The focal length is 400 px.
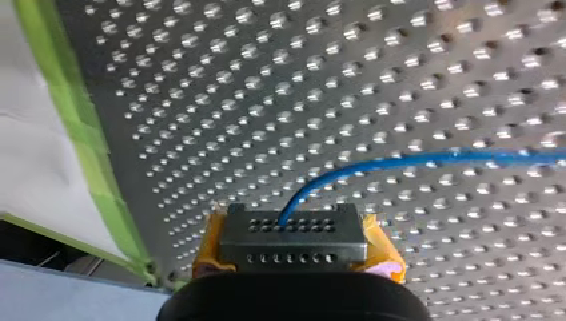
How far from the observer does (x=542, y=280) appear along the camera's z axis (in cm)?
25.5

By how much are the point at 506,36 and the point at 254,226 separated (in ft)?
0.47

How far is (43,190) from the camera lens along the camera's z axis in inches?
18.34

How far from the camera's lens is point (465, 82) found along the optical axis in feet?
0.64

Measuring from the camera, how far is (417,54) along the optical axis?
0.20 meters

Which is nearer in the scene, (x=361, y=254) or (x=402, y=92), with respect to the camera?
(x=361, y=254)

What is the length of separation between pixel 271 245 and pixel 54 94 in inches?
11.99

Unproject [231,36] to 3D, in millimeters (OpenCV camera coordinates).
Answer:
(-31, -78, 232)

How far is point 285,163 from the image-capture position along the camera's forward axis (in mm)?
280

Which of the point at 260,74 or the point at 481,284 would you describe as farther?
the point at 481,284

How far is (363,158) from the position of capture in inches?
9.81

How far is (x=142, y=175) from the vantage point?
14.25 inches

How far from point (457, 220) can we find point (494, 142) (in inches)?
2.38

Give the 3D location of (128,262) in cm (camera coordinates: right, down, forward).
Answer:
(-19.3, 11.2, 49.8)

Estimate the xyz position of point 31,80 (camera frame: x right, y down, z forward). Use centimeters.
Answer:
(-21.3, -7.6, 33.8)

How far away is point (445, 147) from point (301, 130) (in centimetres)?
8.6

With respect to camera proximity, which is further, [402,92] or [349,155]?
[349,155]

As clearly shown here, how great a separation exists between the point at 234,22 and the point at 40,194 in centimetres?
37.7

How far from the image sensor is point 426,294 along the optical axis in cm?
30.9

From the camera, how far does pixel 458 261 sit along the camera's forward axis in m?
0.27

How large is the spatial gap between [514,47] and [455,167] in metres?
0.07

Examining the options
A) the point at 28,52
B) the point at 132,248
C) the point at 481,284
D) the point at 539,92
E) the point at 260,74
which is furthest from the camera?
the point at 132,248

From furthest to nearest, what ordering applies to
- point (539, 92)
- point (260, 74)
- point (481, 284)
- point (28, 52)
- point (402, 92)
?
point (28, 52) → point (481, 284) → point (260, 74) → point (402, 92) → point (539, 92)
